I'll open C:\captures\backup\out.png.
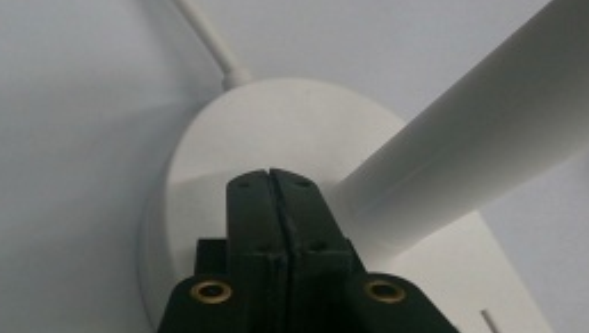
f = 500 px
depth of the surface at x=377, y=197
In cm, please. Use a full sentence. The distance between the lens and the surface at x=377, y=197 is 10.9 cm.
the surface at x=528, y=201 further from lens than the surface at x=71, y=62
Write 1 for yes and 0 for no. 1
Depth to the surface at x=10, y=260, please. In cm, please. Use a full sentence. By my estimate, the surface at x=10, y=260 is 11.5 cm from the camera.
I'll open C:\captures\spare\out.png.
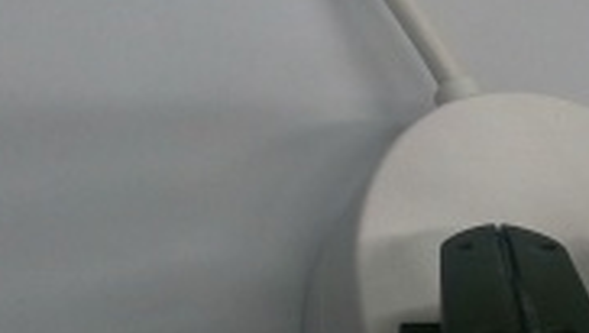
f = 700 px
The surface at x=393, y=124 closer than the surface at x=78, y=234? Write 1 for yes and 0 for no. 0
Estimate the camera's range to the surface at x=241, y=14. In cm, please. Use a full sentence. The z-distance from the camera to the surface at x=241, y=14 is 17.3 cm.
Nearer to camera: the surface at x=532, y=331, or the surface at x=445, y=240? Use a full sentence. Between the surface at x=532, y=331 and the surface at x=445, y=240, the one that comes first in depth is the surface at x=532, y=331.
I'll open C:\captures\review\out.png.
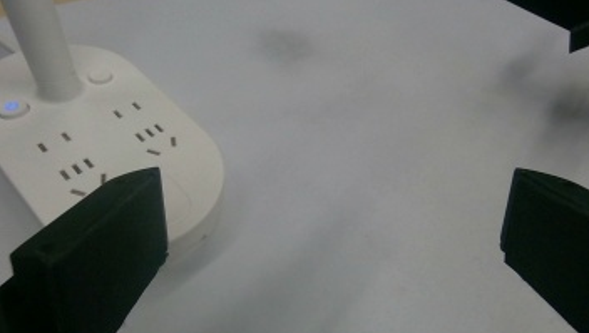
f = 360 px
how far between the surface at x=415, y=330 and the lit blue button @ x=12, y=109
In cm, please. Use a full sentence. The lit blue button @ x=12, y=109 lies at a distance from the surface at x=415, y=330 of about 26.3 cm.
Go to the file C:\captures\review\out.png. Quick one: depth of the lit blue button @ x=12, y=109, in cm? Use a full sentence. The lit blue button @ x=12, y=109 appears at a camera distance of 20.7 cm.
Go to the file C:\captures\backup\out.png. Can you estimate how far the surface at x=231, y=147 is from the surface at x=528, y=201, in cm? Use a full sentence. distance from the surface at x=528, y=201 to the surface at x=231, y=147 is roughly 15.3 cm
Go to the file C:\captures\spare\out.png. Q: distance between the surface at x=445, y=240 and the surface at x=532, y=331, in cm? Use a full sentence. The 3D distance between the surface at x=445, y=240 and the surface at x=532, y=331 comes to 4.3 cm.
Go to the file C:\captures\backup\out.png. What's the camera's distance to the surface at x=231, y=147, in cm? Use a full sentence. The range from the camera to the surface at x=231, y=147 is 12.8 cm.
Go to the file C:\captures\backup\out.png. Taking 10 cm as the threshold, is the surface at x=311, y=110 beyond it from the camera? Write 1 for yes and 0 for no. 1
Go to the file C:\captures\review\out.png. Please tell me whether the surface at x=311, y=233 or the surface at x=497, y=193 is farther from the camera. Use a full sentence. From the camera's viewpoint, the farther of the surface at x=311, y=233 and the surface at x=497, y=193 is the surface at x=497, y=193.
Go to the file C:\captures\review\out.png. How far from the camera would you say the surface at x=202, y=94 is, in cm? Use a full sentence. From where the picture was taken, the surface at x=202, y=94 is about 29.1 cm away.
